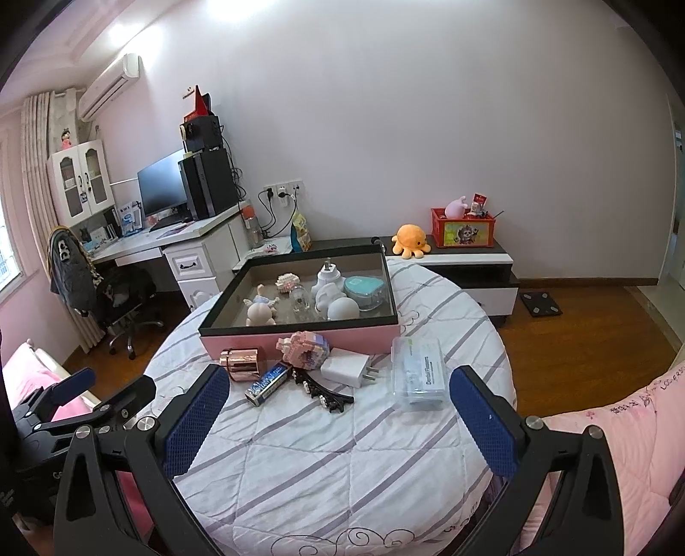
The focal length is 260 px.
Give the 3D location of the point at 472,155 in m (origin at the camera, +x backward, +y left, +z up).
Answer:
(-1.195, -0.755, 0.775)

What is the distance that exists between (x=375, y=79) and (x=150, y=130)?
5.358 feet

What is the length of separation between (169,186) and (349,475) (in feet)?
6.073

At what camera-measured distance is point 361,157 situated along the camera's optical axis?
132.3cm

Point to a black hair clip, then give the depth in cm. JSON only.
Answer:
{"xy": [323, 394], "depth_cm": 28.4}

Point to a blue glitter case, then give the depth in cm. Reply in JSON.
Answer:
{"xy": [268, 385], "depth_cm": 30.1}

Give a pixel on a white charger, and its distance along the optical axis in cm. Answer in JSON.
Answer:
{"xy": [349, 368], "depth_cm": 30.1}

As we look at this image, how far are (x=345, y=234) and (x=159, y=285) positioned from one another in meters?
1.819

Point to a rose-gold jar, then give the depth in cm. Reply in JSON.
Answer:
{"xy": [242, 364], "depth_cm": 30.7}

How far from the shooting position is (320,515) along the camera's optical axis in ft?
0.555

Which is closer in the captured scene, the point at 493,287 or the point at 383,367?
the point at 383,367

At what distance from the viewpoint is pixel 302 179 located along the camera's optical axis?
1435 mm

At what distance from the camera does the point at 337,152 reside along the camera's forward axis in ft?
4.348

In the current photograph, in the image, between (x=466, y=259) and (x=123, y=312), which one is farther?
(x=123, y=312)

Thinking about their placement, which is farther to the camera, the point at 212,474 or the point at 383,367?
the point at 383,367

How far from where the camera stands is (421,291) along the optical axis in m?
0.438

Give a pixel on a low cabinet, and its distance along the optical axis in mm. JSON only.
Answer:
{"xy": [467, 265], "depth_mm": 1157}

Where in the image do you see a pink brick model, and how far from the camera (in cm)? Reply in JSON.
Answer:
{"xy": [306, 349], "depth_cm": 30.5}

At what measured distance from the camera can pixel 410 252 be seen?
1248 millimetres

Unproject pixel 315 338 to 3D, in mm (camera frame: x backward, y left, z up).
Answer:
(-311, 26, -53)

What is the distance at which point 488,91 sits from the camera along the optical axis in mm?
962

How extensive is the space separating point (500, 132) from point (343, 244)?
3.840 ft

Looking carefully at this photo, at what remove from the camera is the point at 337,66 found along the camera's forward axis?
41.23 inches
